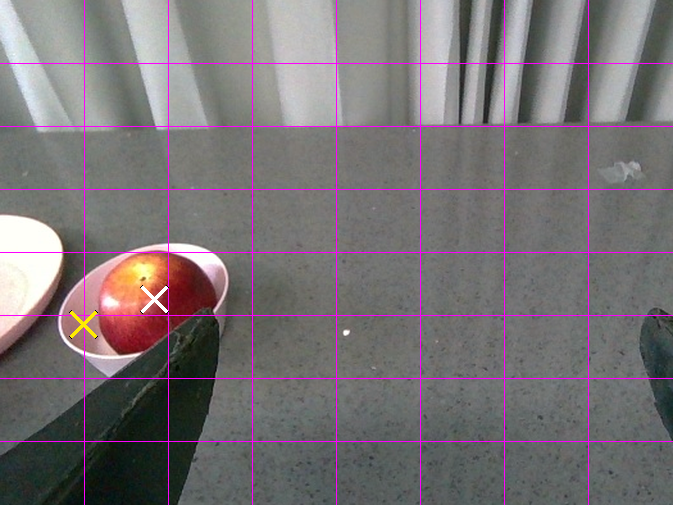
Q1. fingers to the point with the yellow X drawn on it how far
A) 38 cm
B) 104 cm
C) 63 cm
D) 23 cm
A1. A

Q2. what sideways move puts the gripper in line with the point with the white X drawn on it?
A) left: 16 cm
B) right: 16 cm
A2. A

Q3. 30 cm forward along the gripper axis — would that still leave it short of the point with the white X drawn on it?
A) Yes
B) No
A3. B

